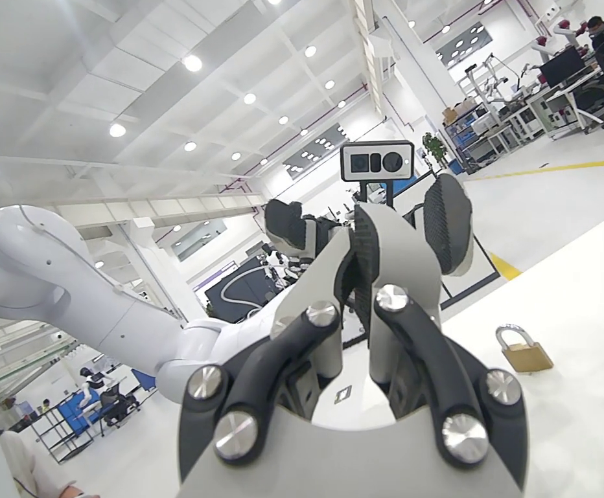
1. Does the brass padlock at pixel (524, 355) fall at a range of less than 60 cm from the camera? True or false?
True
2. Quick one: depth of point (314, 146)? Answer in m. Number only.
6.748
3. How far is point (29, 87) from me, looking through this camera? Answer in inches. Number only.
133.0
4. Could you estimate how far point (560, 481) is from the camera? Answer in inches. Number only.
8.5
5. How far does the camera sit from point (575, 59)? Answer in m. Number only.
3.333
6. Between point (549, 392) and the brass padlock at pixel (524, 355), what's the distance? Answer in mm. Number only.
44
